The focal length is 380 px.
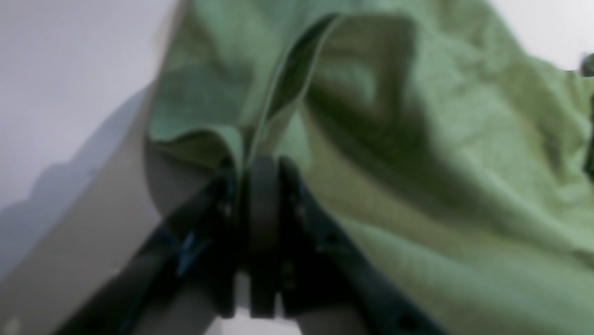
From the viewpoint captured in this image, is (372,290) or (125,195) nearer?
(372,290)

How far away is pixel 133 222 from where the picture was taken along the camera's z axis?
0.164 m

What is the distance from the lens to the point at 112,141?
0.163 m

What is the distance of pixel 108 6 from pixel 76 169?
0.249 ft

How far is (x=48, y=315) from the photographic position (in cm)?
13.9

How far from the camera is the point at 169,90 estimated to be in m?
0.172

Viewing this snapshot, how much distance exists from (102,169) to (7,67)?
5.4 centimetres

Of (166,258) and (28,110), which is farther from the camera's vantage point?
(28,110)

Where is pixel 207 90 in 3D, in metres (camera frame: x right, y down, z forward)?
(-0.042, -0.035, 0.174)

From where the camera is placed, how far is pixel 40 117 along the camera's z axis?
0.147m

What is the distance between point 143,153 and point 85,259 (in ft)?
0.175

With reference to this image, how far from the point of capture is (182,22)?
182 mm

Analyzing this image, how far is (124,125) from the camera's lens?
0.166 metres

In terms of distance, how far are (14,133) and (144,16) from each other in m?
0.080

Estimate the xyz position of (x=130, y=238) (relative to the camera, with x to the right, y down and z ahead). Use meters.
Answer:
(-0.076, 0.032, 0.162)

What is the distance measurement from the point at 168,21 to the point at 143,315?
0.160m

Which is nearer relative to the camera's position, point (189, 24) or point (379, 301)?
point (379, 301)

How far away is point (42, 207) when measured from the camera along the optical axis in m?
0.143

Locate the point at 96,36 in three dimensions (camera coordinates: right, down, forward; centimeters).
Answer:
(-9.0, -5.8, 16.4)

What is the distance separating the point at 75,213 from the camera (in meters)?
0.150

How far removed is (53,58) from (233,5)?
0.086 metres
